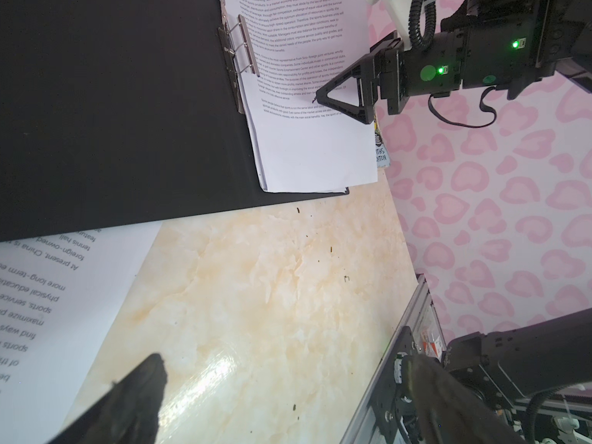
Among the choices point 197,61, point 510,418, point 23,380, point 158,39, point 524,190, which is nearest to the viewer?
point 23,380

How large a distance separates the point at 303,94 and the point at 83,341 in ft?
1.11

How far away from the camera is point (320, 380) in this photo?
0.994 ft

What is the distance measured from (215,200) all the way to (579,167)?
2.225 feet

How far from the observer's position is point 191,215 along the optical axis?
22.0 centimetres

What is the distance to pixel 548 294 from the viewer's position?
0.58 metres

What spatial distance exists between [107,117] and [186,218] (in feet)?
0.29

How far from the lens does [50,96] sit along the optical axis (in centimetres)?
16.1

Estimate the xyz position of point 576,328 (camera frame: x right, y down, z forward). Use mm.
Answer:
(304, 108, 293)

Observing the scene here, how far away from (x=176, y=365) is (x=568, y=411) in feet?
2.64

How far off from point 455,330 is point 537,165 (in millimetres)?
409

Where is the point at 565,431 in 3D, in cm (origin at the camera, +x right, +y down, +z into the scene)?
(90.4, 65.6, 90.8)

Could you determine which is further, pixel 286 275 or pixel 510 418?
pixel 510 418

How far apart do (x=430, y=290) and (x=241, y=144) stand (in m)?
0.65

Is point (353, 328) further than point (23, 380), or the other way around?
point (353, 328)

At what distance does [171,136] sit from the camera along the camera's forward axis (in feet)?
0.72

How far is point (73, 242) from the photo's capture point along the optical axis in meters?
0.15

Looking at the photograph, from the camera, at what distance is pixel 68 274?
15.0 cm

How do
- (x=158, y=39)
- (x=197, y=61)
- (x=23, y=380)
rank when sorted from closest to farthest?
(x=23, y=380), (x=158, y=39), (x=197, y=61)

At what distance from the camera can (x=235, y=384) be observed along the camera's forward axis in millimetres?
220

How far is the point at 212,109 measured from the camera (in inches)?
10.36

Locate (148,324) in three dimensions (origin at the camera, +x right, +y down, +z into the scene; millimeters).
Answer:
(-104, 68, 178)

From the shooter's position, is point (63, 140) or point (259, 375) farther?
point (259, 375)
